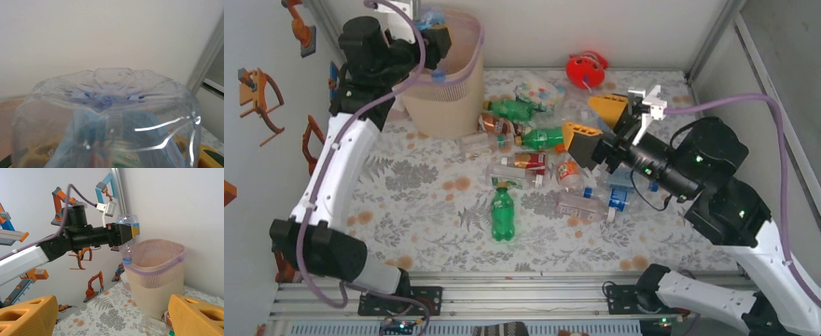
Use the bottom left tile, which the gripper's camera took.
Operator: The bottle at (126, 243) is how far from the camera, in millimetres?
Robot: 412 mm
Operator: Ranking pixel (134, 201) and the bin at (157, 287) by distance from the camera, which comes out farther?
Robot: pixel (134, 201)
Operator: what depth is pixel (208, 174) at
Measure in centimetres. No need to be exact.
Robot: 54 cm
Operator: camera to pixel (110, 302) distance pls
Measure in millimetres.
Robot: 803 mm
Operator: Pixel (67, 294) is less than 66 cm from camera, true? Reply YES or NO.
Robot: NO
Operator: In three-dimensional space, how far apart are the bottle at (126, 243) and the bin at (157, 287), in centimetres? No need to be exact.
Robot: 24 cm
